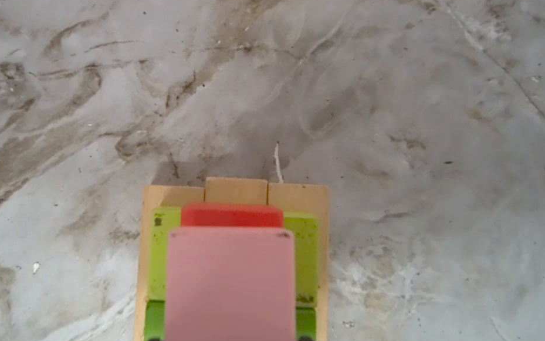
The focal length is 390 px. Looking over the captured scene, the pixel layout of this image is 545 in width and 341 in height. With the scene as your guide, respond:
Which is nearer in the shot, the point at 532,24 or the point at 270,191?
the point at 270,191

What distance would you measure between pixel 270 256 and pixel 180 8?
123 millimetres

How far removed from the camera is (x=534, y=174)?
0.186 m

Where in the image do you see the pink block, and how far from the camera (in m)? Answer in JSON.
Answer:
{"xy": [227, 284], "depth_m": 0.090}

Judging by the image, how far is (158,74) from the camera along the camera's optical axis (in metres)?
0.169

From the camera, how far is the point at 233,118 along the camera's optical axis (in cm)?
17.2

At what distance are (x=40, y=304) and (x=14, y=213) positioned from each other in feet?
0.124

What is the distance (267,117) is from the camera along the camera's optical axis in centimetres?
17.4

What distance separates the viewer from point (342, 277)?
0.176 meters

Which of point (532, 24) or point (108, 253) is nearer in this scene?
point (108, 253)

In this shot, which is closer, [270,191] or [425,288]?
[270,191]

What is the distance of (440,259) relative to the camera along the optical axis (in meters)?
0.181

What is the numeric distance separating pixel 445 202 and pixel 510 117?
0.046m

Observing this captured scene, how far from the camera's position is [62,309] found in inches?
6.43

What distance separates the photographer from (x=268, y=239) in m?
0.092

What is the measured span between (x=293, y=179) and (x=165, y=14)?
8.9 centimetres

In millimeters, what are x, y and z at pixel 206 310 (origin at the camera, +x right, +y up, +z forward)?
(-15, -28, 89)

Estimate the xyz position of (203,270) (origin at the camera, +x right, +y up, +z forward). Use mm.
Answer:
(-16, -21, 89)
